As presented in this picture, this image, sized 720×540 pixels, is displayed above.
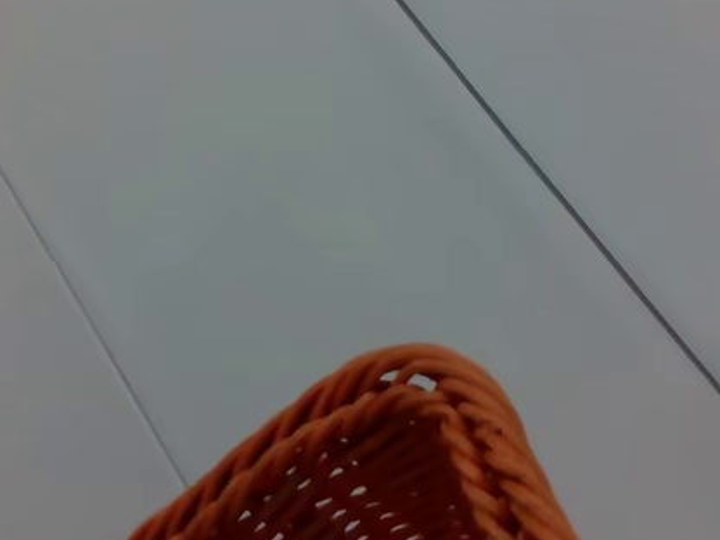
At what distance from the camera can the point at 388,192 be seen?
0.565 metres

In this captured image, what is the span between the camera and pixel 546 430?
523 mm

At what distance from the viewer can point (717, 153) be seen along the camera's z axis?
1.604ft

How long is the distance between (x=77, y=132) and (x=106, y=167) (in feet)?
0.114

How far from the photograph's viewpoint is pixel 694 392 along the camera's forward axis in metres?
0.492

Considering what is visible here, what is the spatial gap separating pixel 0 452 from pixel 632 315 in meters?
0.430

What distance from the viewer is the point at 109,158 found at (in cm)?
65.8

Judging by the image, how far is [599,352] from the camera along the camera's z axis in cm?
51.2

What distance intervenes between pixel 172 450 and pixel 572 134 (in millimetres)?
302

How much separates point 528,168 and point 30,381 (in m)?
0.363

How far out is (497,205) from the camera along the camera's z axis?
21.16 inches

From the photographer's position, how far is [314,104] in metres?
0.588

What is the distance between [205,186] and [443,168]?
0.154 m

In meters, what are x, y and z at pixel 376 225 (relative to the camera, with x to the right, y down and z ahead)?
(0.009, -0.024, 0.568)

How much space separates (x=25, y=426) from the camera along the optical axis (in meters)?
0.691

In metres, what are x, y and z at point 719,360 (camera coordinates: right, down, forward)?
(0.164, 0.041, 0.487)

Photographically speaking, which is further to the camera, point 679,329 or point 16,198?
point 16,198

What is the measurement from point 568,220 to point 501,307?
5.6cm

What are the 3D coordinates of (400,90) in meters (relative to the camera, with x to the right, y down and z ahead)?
(0.022, -0.097, 0.564)
